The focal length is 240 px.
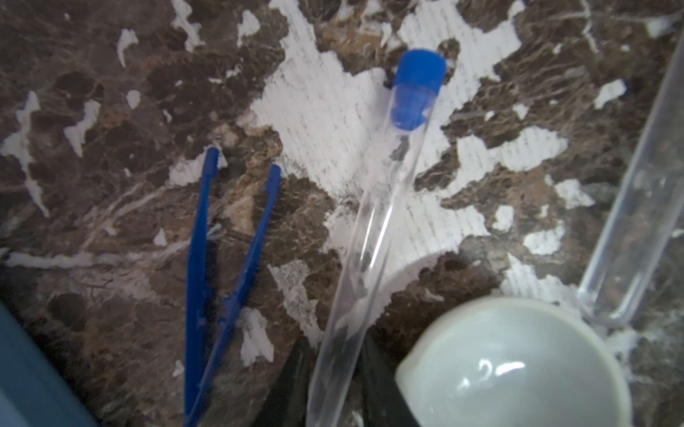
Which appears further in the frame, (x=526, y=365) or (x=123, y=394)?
(x=123, y=394)

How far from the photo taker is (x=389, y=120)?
0.09m

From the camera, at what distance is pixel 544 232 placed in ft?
0.30

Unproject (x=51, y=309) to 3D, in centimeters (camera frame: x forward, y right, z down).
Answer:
(10.2, -12.0, 3.8)

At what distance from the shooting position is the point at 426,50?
0.260ft

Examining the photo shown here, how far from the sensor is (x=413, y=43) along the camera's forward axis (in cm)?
8.6

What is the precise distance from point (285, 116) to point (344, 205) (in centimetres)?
3.9

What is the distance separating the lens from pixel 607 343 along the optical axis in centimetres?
9.3

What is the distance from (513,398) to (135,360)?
0.483 feet

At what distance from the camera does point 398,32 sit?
86 millimetres

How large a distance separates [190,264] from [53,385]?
80 millimetres

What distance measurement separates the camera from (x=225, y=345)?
9.8 centimetres

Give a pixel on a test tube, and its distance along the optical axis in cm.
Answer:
(373, 221), 9.2 cm

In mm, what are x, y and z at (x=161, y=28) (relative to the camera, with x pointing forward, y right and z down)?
(90, -64, -65)

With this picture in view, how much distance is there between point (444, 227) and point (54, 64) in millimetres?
162

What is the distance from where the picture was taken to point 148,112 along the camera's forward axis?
0.09 meters
